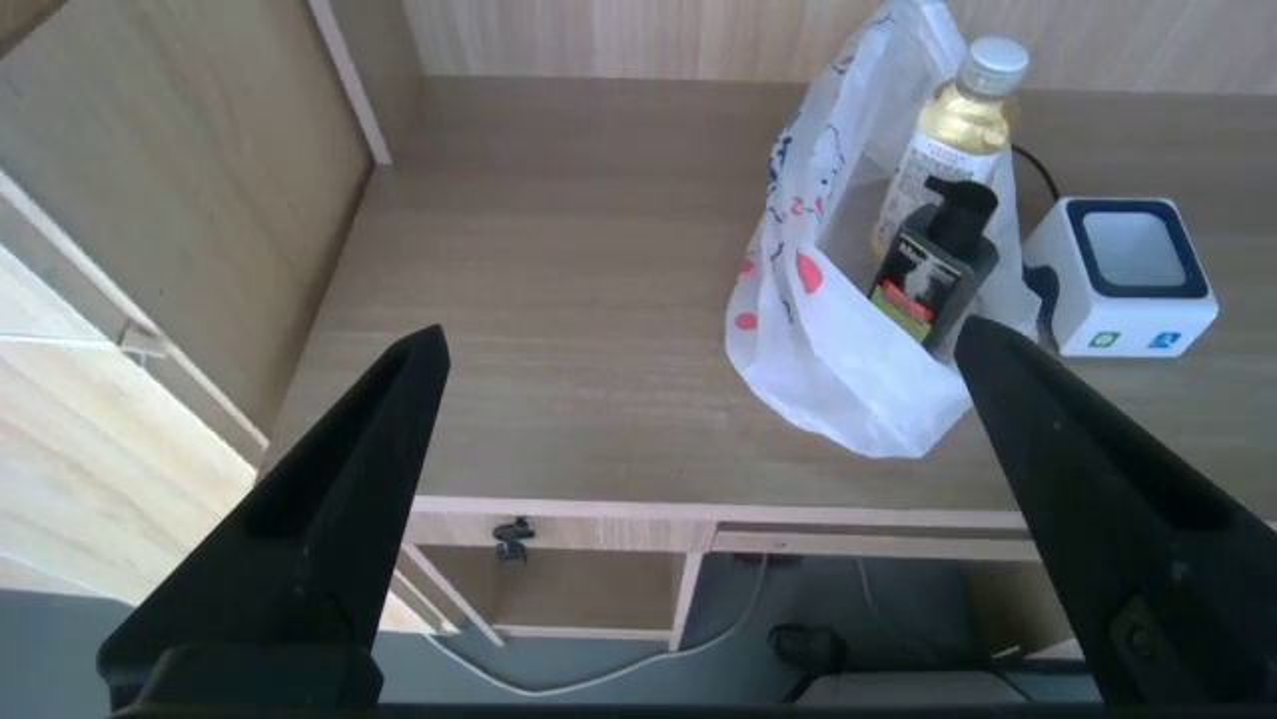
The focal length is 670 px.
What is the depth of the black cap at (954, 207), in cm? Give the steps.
Actual span: about 4.0 cm
Edges: (938, 243), (967, 180)
Span in the image = sqrt((967 - 938)^2 + (243 - 180)^2) = 69 px
Distance from the camera = focal length * actual span / span in the image = 670 * 4.0 / 69 = 38.8 cm
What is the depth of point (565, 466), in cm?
44.1
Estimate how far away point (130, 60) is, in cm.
34.9
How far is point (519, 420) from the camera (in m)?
0.460
